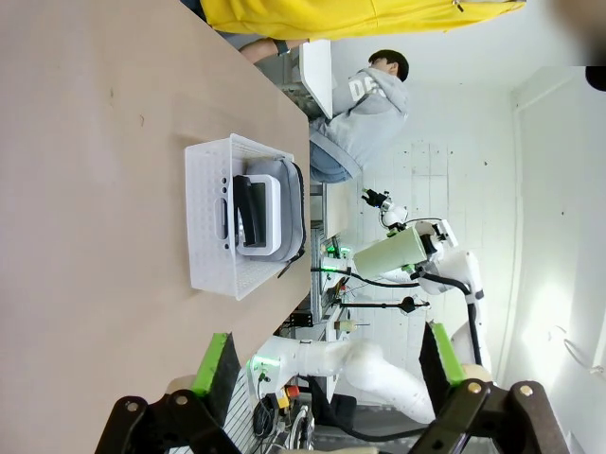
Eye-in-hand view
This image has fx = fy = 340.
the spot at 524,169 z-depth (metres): 2.93
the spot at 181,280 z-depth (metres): 0.43
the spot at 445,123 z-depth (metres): 3.27
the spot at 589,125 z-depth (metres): 1.73
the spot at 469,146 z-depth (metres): 3.21
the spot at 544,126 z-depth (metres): 2.41
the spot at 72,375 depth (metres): 0.24
